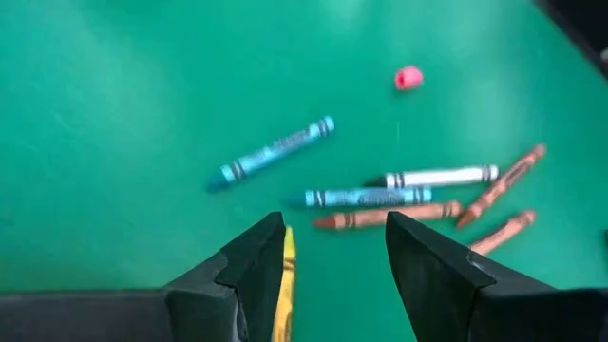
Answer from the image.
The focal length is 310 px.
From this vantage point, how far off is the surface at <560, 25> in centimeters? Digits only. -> 29.6
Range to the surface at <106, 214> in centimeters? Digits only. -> 17.0
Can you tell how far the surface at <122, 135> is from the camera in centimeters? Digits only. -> 19.1
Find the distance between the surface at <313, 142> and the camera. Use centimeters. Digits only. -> 20.8
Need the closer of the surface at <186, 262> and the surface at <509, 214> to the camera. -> surface at <186, 262>
